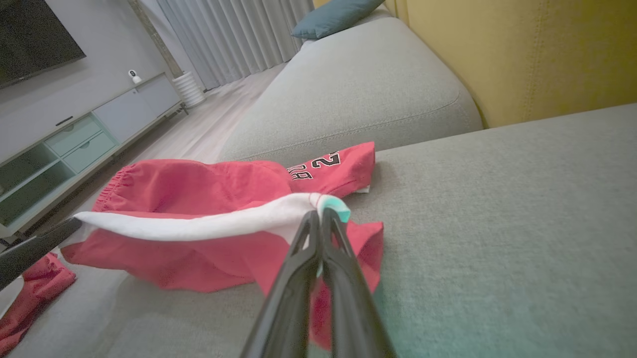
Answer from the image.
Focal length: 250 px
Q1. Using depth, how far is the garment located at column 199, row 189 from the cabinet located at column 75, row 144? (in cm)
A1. Approximately 229 cm.

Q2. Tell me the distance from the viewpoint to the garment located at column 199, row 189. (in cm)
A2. It's about 25 cm away.

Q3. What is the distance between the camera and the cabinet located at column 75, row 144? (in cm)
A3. I'd estimate 175 cm.

